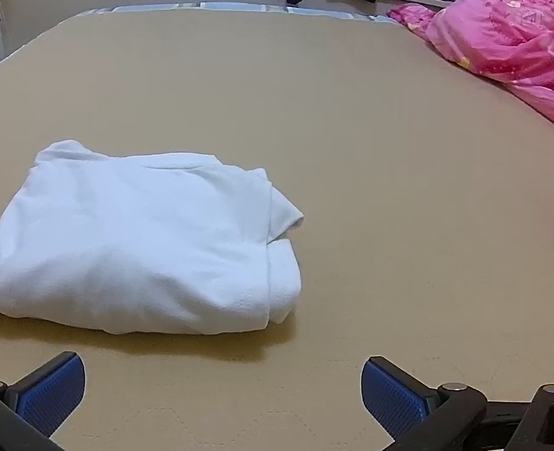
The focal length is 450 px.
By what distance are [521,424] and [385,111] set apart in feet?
2.462

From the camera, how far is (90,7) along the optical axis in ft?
6.057

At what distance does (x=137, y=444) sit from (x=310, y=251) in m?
0.249

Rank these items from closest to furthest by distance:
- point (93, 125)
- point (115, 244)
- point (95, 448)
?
point (95, 448) → point (115, 244) → point (93, 125)

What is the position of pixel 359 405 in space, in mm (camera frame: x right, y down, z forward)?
(63, 130, 313)

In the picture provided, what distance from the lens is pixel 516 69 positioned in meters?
0.956

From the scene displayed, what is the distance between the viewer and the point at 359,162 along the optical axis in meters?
0.609

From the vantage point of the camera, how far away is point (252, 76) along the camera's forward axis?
85.3 cm

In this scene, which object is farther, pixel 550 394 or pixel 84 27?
pixel 84 27

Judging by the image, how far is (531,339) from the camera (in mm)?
377

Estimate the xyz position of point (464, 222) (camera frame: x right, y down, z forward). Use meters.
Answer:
(0.227, -0.006, 0.520)

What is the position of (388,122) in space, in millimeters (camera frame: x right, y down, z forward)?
(185, -170, 728)

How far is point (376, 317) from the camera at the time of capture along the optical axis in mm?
385

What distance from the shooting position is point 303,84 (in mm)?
837

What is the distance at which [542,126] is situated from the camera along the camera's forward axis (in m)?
0.846

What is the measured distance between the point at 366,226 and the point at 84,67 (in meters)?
0.719

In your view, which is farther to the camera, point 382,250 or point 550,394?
point 382,250

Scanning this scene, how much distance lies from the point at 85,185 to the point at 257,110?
35.2cm

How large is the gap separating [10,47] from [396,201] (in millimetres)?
2102

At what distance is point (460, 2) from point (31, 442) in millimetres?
1418

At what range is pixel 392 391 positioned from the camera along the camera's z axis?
0.109 m

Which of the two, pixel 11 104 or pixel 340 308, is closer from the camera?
pixel 340 308

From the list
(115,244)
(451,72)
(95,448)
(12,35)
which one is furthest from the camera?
(12,35)
